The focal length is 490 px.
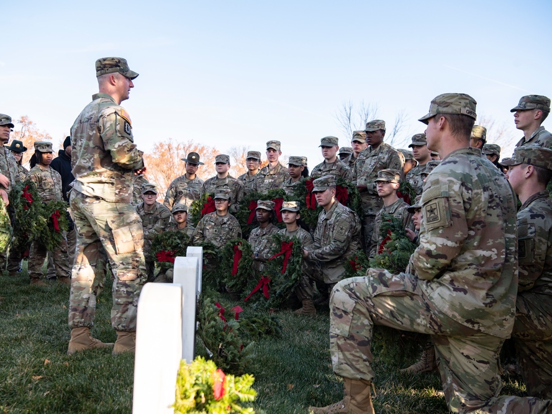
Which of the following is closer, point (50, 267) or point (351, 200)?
point (351, 200)

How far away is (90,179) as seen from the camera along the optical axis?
197 inches

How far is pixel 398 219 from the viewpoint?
5.42 m

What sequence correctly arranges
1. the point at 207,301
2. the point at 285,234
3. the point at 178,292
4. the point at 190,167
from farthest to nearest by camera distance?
the point at 190,167 → the point at 285,234 → the point at 207,301 → the point at 178,292

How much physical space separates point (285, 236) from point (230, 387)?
5840mm

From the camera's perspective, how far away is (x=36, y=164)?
10.1 m

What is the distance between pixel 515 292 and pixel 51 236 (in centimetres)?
785

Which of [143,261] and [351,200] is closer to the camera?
[143,261]

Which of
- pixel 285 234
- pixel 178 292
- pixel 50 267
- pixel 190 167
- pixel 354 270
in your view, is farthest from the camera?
pixel 190 167

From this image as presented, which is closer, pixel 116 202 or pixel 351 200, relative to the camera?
pixel 116 202

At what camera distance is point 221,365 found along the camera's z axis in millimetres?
4207

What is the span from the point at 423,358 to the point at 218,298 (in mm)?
2596

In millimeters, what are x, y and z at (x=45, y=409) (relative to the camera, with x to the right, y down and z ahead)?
(-1692, 1483, 3541)

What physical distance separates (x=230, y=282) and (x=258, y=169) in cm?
508

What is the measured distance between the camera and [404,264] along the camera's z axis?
14.9ft

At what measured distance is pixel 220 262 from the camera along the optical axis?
9240 mm

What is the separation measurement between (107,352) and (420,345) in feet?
10.2

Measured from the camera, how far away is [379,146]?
9076 mm

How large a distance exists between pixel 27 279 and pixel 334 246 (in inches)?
254

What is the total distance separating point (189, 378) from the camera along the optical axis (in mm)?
2377

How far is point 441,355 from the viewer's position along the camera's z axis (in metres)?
3.76

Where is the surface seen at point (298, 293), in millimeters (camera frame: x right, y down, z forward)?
(381, 1433, 8102)

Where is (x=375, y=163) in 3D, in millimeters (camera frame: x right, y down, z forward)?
(1785, -781, 8800)
